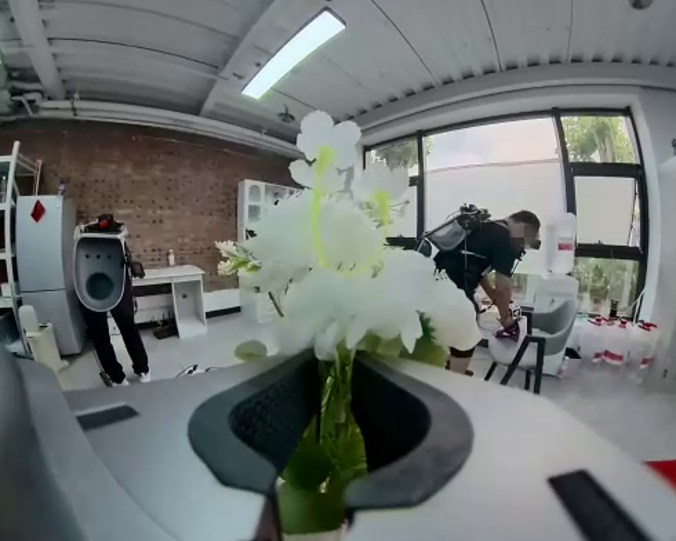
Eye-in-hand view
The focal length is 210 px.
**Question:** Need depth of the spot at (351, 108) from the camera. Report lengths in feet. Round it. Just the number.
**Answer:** 8

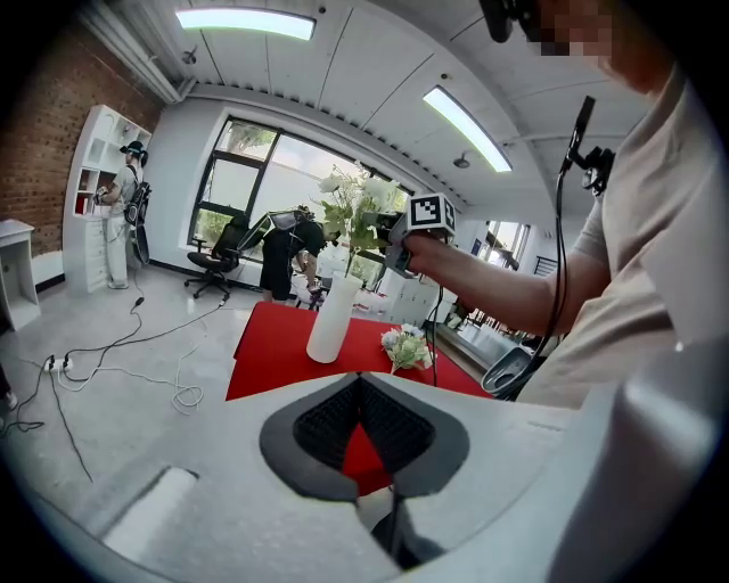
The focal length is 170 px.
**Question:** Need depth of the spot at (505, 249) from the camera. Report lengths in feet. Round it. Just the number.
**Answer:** 14

